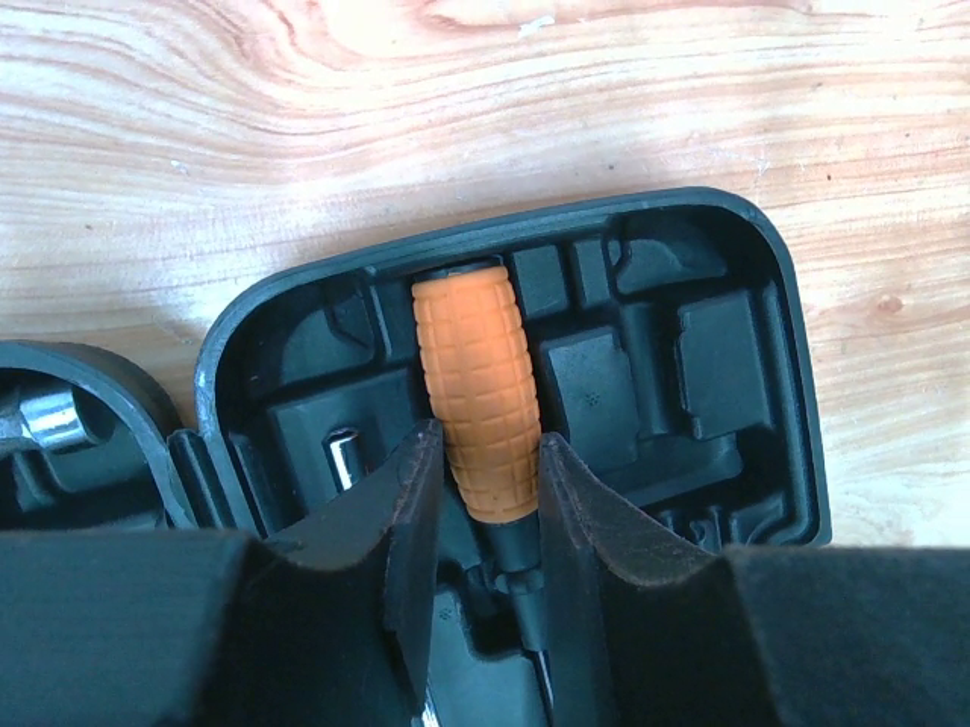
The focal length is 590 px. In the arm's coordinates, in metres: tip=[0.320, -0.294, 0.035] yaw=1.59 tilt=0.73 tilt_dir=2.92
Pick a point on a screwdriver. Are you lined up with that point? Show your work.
Screwdriver: pixel (476, 362)
Spot straight below the gripper: (491, 442)
Offset right in the image ≈ -0.006 m
Offset up in the image ≈ 0.022 m
Image right, in the arm's axes = (cos(yaw), sin(yaw)) = (cos(1.59), sin(1.59)) = (-0.019, 1.000)
Image up, in the arm's axes = (-sin(yaw), cos(yaw)) = (-1.000, -0.019)
Move = offset right × image right + offset up × image up = -0.006 × (-0.019, 1.000) + 0.022 × (-1.000, -0.019) = (-0.022, -0.006) m
New position = tip + move = (0.320, -0.294) + (-0.022, -0.006) = (0.298, -0.300) m
Distance to move = √((-0.022)² + (-0.006)²) = 0.023 m
Lined up (within 0.02 m)? 0.023 ≥ 0.02, so no
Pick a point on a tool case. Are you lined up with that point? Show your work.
Tool case: pixel (658, 296)
Spot straight below the gripper: (491, 442)
Offset right in the image ≈ 0.045 m
Offset up in the image ≈ 0.037 m
Image right, in the arm's axes = (cos(yaw), sin(yaw)) = (cos(1.59), sin(1.59)) = (-0.019, 1.000)
Image up, in the arm's axes = (-sin(yaw), cos(yaw)) = (-1.000, -0.019)
Move = offset right × image right + offset up × image up = 0.045 × (-0.019, 1.000) + 0.037 × (-1.000, -0.019) = (-0.038, 0.044) m
New position = tip + move = (0.320, -0.294) + (-0.038, 0.044) = (0.282, -0.250) m
Distance to move = √((-0.038)² + 0.044²) = 0.058 m
Lined up (within 0.02 m)? 0.058 ≥ 0.02, so no
